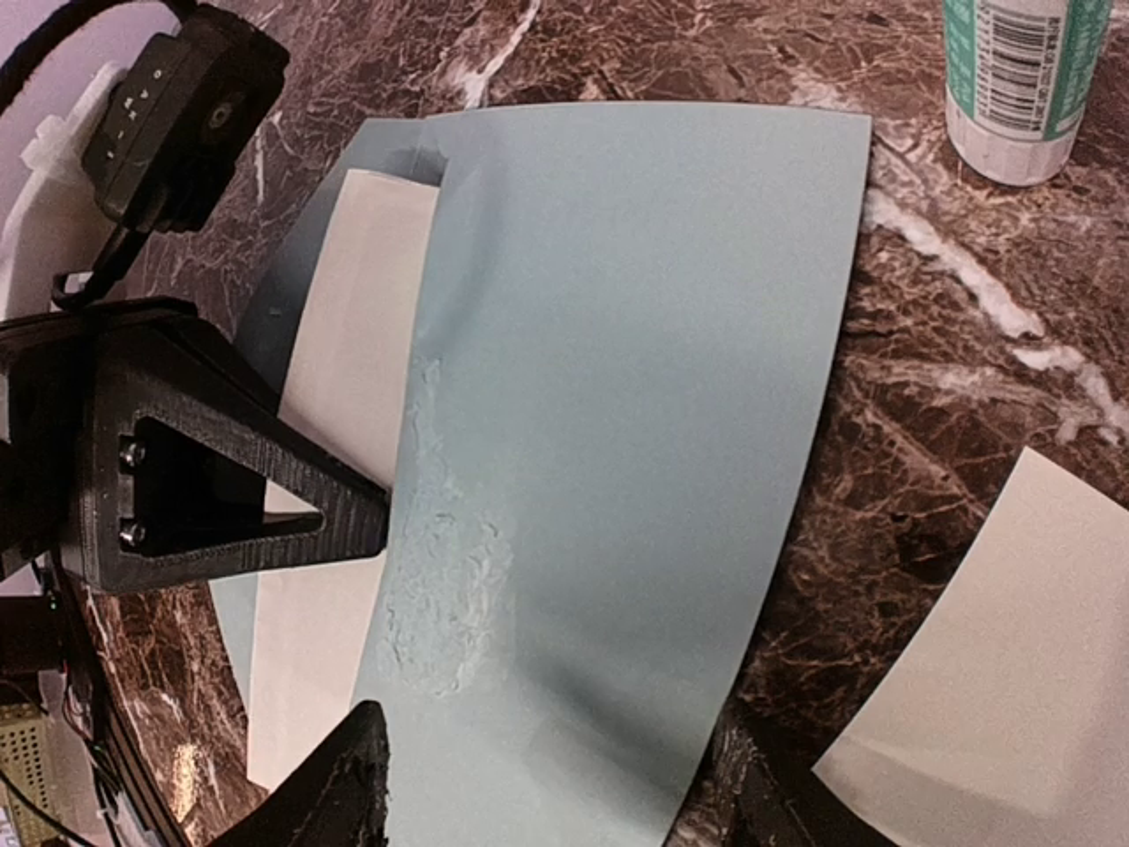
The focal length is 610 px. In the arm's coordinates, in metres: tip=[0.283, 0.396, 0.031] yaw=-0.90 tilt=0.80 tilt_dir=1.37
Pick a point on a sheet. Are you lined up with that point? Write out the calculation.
Sheet: at (990, 736)
Going straight down, the gripper lands at: (595, 707)
Offset right in the picture ≈ 0.071 m
Offset up in the picture ≈ -0.001 m
Picture right, in the arm's axes = (cos(yaw), sin(yaw)) = (cos(-0.90), sin(-0.90)) = (0.622, -0.783)
Picture up, in the arm's axes = (-sin(yaw), cos(yaw)) = (0.783, 0.622)
Move = offset right * picture right + offset up * picture up = 0.071 * (0.622, -0.783) + (-0.001) * (0.783, 0.622) = (0.043, -0.056) m
New position = tip + move = (0.283, 0.396) + (0.043, -0.056) = (0.326, 0.340) m
Length of the move = sqrt(0.043^2 + (-0.056)^2) = 0.071 m
Lined up (within 0.02 m)? 0.071 >= 0.02, so no
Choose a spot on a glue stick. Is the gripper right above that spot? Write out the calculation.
Glue stick: at (1020, 57)
Going straight down, the gripper lands at: (595, 707)
Offset right in the picture ≈ 0.079 m
Offset up in the picture ≈ 0.088 m
Picture right, in the arm's axes = (cos(yaw), sin(yaw)) = (cos(-0.90), sin(-0.90)) = (0.622, -0.783)
Picture up, in the arm's axes = (-sin(yaw), cos(yaw)) = (0.783, 0.622)
Move = offset right * picture right + offset up * picture up = 0.079 * (0.622, -0.783) + 0.088 * (0.783, 0.622) = (0.118, -0.007) m
New position = tip + move = (0.283, 0.396) + (0.118, -0.007) = (0.401, 0.389) m
Length of the move = sqrt(0.118^2 + (-0.007)^2) = 0.118 m
Lined up (within 0.02 m)? 0.118 >= 0.02, so no
